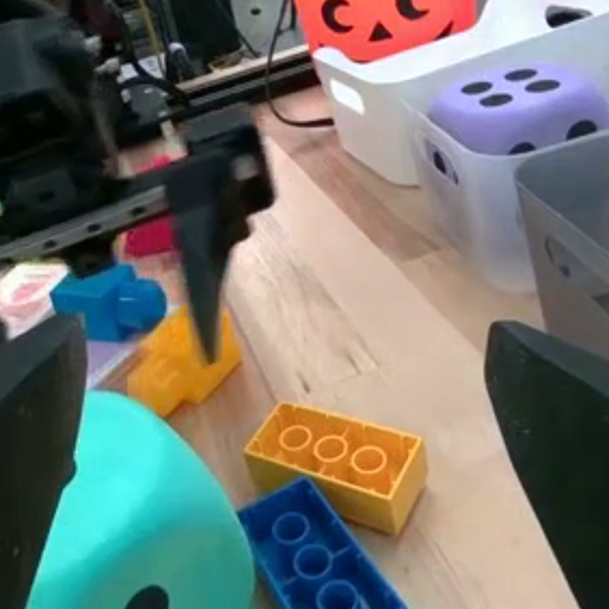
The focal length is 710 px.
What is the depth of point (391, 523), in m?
0.25
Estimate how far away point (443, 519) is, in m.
0.26
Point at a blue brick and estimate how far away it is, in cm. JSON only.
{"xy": [320, 575], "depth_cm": 22.5}
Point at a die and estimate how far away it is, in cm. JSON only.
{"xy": [521, 106], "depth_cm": 36.5}
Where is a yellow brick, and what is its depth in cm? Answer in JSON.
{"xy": [359, 458], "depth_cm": 26.8}
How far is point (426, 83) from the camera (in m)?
0.45
